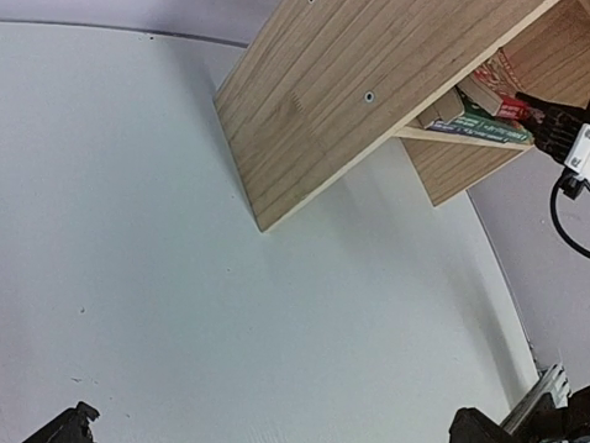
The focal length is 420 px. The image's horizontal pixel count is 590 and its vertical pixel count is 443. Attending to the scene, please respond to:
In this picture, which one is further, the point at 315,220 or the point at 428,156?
the point at 428,156

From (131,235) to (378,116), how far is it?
0.256 metres

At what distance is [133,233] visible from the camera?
39.3 centimetres

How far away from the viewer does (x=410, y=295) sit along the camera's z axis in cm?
58.9

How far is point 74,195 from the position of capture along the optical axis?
37.1 centimetres

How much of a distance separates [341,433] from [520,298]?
1.949 ft

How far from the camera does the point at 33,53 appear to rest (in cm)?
40.4

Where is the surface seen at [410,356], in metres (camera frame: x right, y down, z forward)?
(0.157, 0.181, 0.536)

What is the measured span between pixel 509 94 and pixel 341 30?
0.170 m

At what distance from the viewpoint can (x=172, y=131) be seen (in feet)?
1.558

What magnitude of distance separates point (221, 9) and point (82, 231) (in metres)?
0.398

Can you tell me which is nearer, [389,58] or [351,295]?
[389,58]

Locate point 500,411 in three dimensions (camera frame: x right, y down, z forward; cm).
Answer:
(35.0, 31.8, 60.4)

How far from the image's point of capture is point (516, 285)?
2.702 feet

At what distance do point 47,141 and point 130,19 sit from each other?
0.246m

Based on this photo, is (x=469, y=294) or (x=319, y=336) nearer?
(x=319, y=336)

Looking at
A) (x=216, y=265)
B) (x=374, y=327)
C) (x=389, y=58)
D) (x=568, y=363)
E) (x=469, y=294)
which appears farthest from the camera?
(x=568, y=363)

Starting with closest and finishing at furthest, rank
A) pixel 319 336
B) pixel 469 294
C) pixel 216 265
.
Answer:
pixel 216 265 < pixel 319 336 < pixel 469 294

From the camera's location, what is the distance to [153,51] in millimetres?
514

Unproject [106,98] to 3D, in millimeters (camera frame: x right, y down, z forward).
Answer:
(-218, -144, 441)

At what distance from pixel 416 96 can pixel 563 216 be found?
62.2 centimetres

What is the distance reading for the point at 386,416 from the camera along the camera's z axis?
469mm

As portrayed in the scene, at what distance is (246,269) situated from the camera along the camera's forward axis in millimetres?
450
